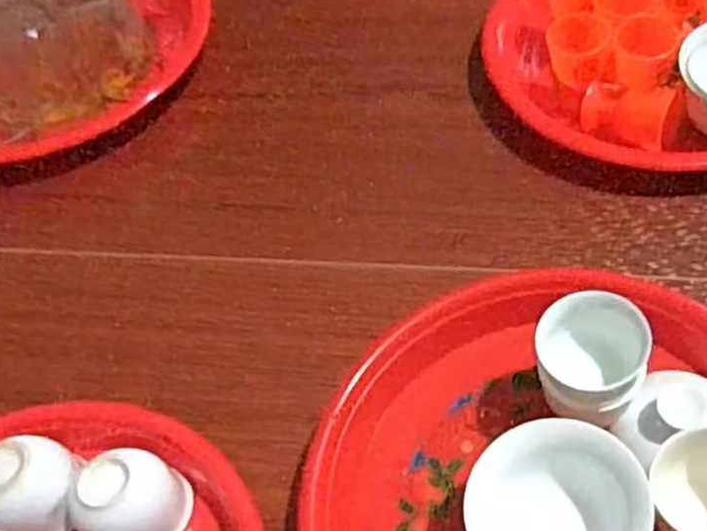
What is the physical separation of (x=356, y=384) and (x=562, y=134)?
9.15 inches

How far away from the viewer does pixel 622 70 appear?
19.80 inches

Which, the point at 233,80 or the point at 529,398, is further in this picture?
the point at 233,80

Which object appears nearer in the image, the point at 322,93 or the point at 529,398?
the point at 529,398

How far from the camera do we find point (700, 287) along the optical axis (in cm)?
43.9

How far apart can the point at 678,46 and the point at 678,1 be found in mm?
62

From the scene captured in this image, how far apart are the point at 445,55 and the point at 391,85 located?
0.052 m

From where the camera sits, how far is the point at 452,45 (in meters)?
0.647

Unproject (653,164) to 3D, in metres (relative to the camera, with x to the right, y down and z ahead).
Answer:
(0.199, -0.067, 0.492)

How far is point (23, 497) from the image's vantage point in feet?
1.359

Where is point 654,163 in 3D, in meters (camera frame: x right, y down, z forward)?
(0.200, -0.068, 0.492)

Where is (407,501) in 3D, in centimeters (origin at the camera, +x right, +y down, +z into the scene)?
(2.9, 12.5, 39.7)

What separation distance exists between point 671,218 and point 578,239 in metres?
0.061

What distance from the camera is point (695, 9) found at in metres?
0.521

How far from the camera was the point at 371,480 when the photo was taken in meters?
0.402

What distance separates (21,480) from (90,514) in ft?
0.149

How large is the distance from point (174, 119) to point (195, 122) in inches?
0.61

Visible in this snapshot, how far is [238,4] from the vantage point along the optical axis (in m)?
0.682

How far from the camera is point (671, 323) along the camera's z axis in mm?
397

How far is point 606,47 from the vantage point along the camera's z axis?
0.507 meters
